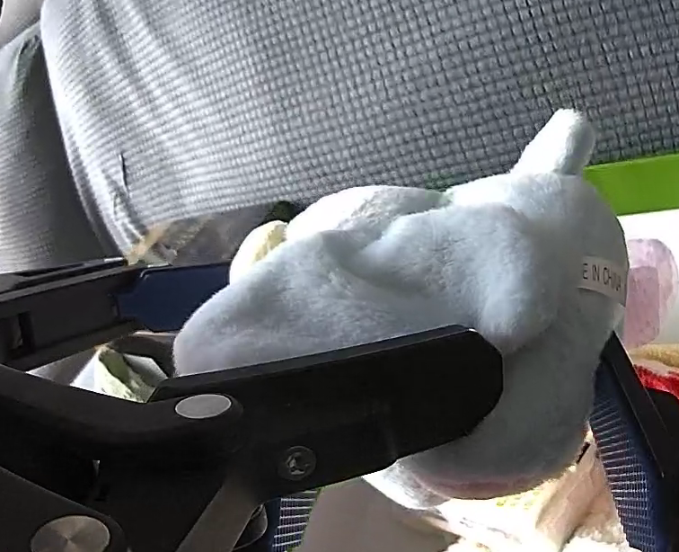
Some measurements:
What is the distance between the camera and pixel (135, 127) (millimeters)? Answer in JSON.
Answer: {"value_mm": 437}
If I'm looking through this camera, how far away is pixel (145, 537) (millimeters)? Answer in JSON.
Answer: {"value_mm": 59}
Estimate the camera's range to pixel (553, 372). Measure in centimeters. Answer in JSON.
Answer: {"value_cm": 9.8}
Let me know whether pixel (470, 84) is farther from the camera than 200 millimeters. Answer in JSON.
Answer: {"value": true}
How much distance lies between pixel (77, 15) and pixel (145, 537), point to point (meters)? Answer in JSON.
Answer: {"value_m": 0.494}
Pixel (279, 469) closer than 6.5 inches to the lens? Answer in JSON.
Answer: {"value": true}
